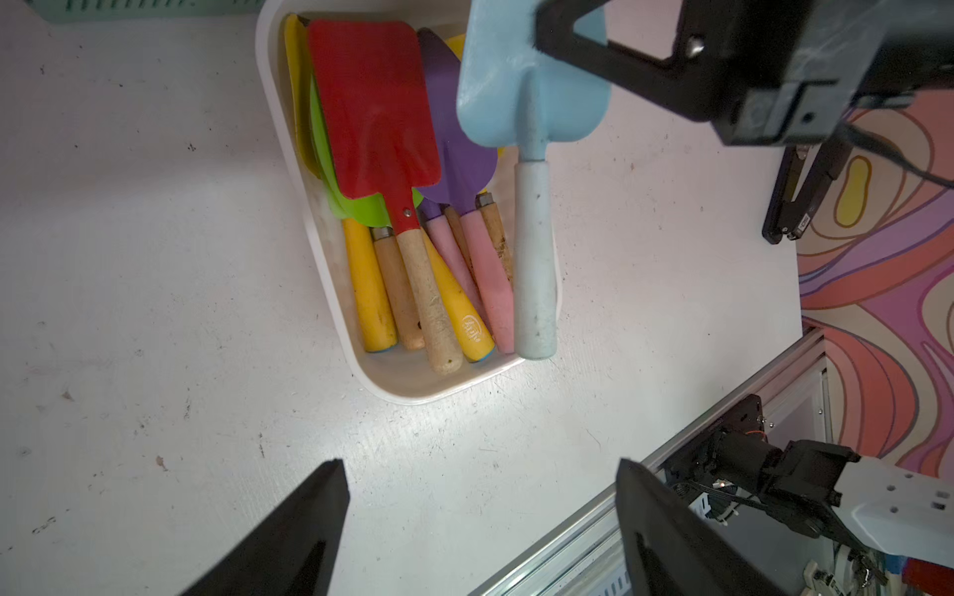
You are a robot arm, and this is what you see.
Relative to the gripper's fingertips, the shovel seen at 534,259 is positioned 1.1 inches right, 1.0 inches up and 3.9 inches forward.
